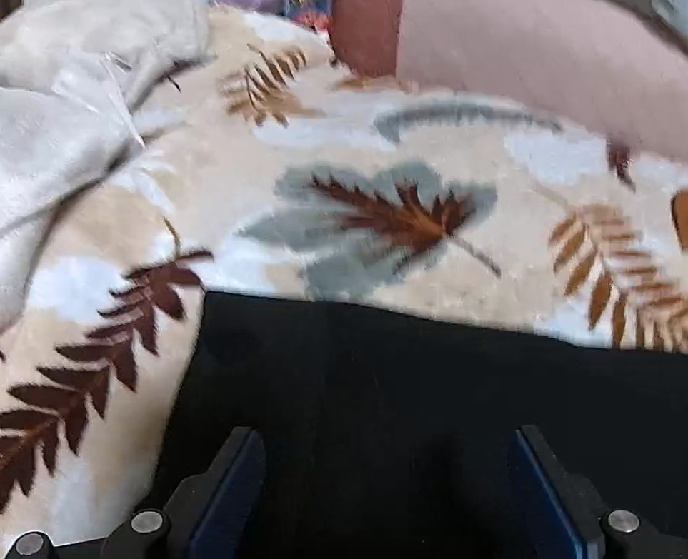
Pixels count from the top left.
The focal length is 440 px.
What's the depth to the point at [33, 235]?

I'd say 17.9 centimetres.

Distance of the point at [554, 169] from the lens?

Depth: 33.7 centimetres.

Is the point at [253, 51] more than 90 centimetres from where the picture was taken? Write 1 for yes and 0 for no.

0

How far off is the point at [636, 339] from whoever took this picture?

That's 21.1 centimetres.

